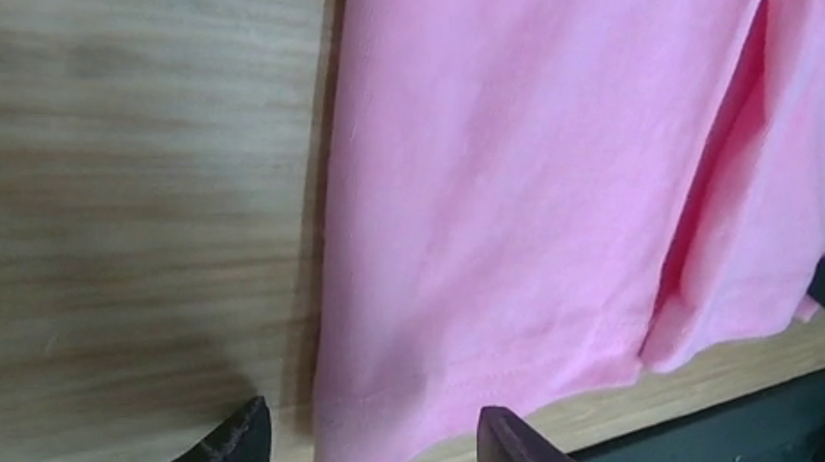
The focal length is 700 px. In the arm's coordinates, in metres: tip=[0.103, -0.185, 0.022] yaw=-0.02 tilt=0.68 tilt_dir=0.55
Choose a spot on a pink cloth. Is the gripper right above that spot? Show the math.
Pink cloth: at (618, 115)
Where the gripper would land: (357, 401)
Offset right in the picture ≈ 0.075 m
Offset up in the picture ≈ 0.053 m
Picture right, in the arm's axes = (cos(yaw), sin(yaw)) = (cos(-0.02), sin(-0.02)) = (1.000, -0.020)
Picture up, in the arm's axes = (-sin(yaw), cos(yaw)) = (0.020, 1.000)
Move = offset right × picture right + offset up × picture up = 0.075 × (1.000, -0.020) + 0.053 × (0.020, 1.000) = (0.076, 0.051) m
Target = tip + move = (0.103, -0.185) + (0.076, 0.051) = (0.179, -0.134) m
Distance to move = √(0.076² + 0.051²) = 0.092 m
Lined up (within 0.02 m)? 0.092 ≥ 0.02, so no
